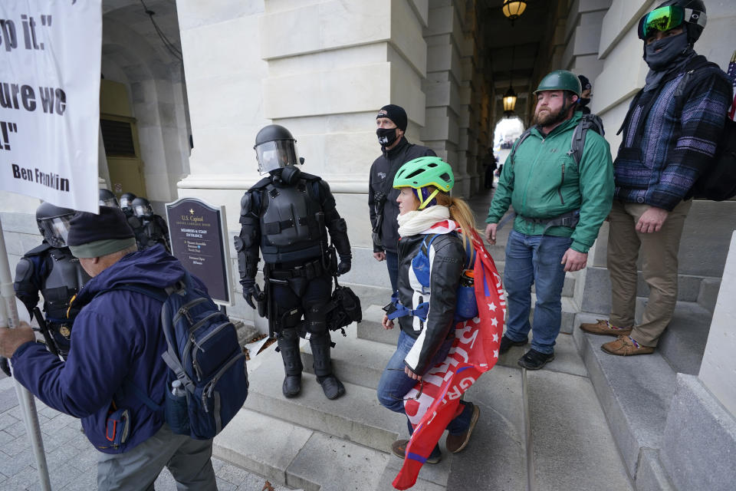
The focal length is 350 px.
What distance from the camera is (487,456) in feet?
7.26

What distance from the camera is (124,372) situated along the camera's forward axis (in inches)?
54.5

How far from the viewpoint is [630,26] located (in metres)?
3.17

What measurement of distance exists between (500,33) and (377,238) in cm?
1332

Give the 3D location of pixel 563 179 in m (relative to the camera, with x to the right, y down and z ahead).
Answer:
(1.35, -0.46, 2.44)

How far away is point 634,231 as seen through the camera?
2.63 m

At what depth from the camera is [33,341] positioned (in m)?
1.50

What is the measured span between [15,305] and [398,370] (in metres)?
1.80

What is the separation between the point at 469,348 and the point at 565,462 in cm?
83

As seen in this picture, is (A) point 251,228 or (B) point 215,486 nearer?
(B) point 215,486

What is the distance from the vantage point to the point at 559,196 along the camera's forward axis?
2.49 m

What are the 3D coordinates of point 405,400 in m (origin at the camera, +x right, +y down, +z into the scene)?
(0.21, 0.87, 1.98)

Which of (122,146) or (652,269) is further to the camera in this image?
(122,146)

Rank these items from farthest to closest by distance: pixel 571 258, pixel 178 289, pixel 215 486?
pixel 571 258 > pixel 215 486 > pixel 178 289

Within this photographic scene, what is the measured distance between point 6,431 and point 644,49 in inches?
243

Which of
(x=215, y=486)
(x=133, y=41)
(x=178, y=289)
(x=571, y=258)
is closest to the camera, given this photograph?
(x=178, y=289)

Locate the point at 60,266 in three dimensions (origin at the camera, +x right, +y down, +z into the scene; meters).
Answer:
(-2.40, 0.16, 2.74)

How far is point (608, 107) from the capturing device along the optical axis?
361 cm

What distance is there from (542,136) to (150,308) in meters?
2.72

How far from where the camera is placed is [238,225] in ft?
17.4

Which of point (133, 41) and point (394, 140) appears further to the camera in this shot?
point (133, 41)

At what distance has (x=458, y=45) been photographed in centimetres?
784

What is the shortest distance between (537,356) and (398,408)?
4.48 feet
